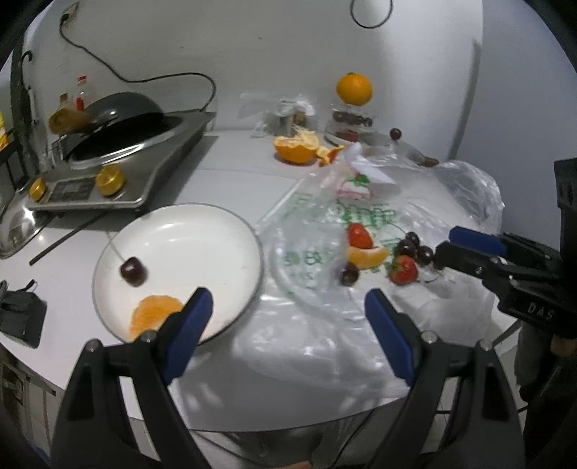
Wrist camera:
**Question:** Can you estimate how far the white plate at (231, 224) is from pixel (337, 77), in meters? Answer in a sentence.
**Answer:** From pixel (337, 77) to the white plate at (231, 224) it is 0.596 meters.

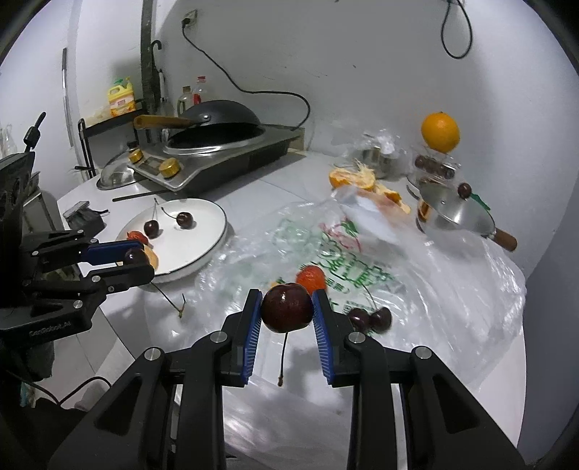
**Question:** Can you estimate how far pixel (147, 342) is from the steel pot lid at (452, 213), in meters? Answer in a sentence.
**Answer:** From the steel pot lid at (452, 213) to pixel (147, 342) it is 0.473 meters.

